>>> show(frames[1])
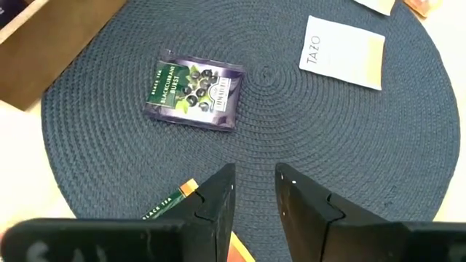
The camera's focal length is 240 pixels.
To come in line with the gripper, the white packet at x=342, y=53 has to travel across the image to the left.
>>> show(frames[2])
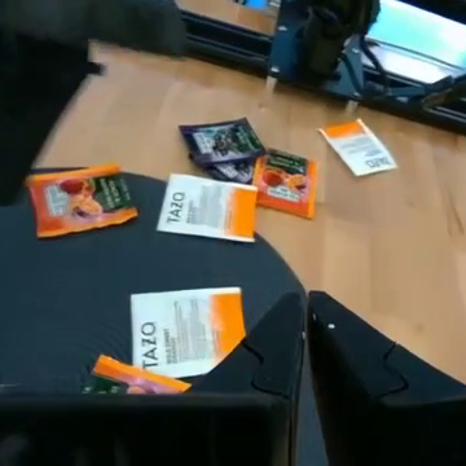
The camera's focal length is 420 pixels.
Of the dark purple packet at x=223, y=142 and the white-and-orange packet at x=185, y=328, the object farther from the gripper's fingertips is the dark purple packet.
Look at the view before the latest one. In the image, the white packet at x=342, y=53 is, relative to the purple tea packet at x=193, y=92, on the right.
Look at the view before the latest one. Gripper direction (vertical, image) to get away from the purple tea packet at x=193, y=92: down.
